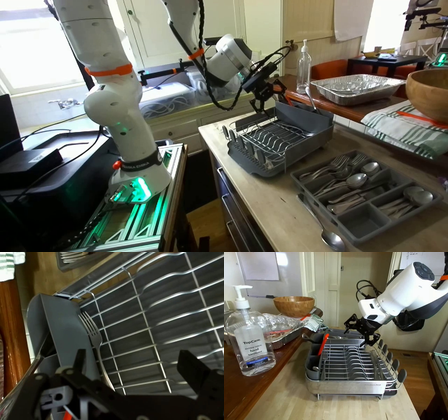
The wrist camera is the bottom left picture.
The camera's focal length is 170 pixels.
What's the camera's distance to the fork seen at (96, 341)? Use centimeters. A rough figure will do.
About 36 centimeters from the camera.
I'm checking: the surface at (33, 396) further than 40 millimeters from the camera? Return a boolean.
True
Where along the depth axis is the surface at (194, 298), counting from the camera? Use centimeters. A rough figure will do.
It's roughly 29 centimeters from the lens.
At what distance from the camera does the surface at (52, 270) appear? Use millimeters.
469 millimeters or so.
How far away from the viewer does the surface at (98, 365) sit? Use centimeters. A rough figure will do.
Close to 37 centimeters.
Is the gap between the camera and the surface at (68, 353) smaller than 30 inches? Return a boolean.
True
